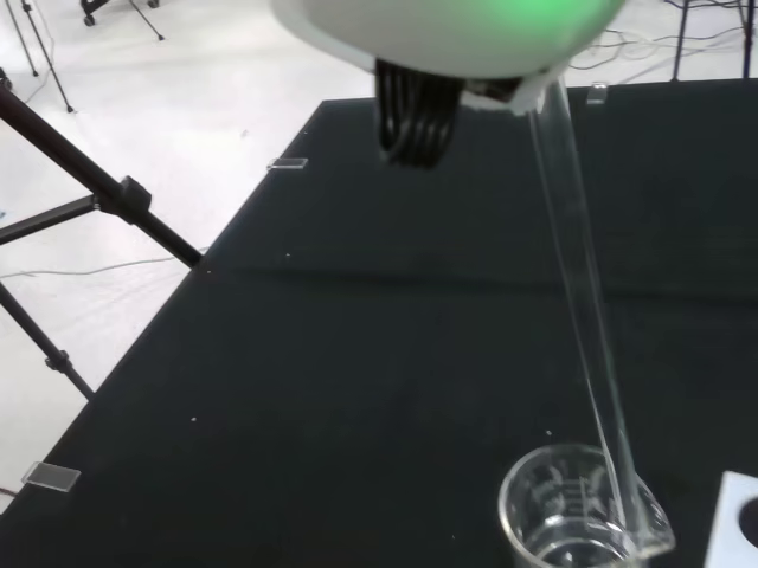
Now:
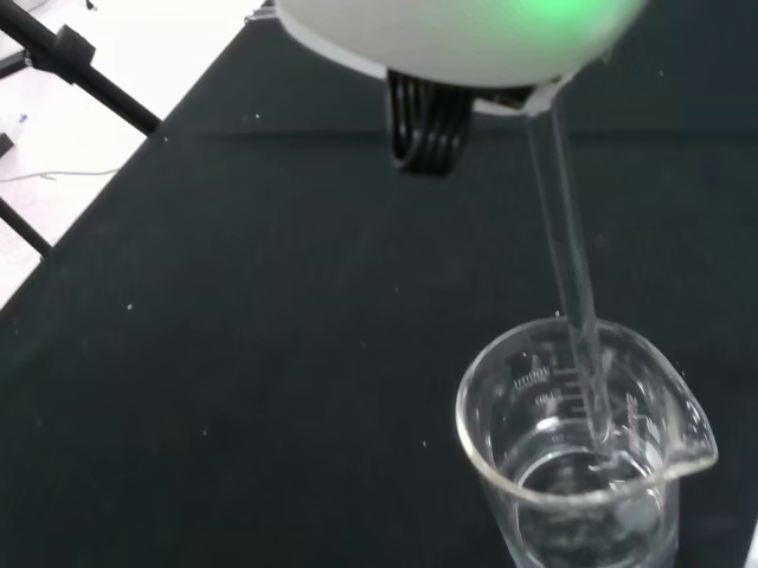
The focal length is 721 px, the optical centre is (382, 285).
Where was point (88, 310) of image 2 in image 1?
[156, 421]
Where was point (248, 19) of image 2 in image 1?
[270, 167]
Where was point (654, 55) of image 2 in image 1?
[611, 226]
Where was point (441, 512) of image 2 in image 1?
out of view
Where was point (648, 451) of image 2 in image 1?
[625, 541]
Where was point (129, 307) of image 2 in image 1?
[193, 419]
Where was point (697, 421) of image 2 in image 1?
[659, 518]
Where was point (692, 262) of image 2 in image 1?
[648, 395]
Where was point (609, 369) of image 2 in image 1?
[598, 481]
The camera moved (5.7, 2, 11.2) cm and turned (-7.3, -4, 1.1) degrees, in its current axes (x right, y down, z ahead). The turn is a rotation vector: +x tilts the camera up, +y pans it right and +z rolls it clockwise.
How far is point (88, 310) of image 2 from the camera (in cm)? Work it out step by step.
Match in image 1: (156, 421)
Lens distortion: small
Corrected for the turn = (156, 421) rotated by (7.3, 4, -1.1) degrees = (215, 330)
Disparity in x = 215 − 88 = 127 px
Pixels from centre = 215 − 382 = -167 px
Depth = (focal length × move right − pixels from centre × move ahead) ÷ disparity = (721 × 5.7 − (-167) × 11.2) ÷ 127 = (4109.7 − (-1870.4)) ÷ 127 = 5980.1 ÷ 127 = 47.1 cm
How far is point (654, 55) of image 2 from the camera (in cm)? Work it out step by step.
Match in image 1: (611, 226)
Lens distortion: small
Corrected for the turn = (611, 226) rotated by (7.3, 4, -1.1) degrees = (671, 124)
Disparity in y = 124 − 55 = 69 px
Pixels from centre = 124 − 285 = -161 px
Depth = (focal length × move down − pixels from centre × move ahead) ÷ disparity = (721 × 2 − (-161) × 11.2) ÷ 69 = (1442 − (-1803.2)) ÷ 69 = 3245.2 ÷ 69 = 47.0 cm
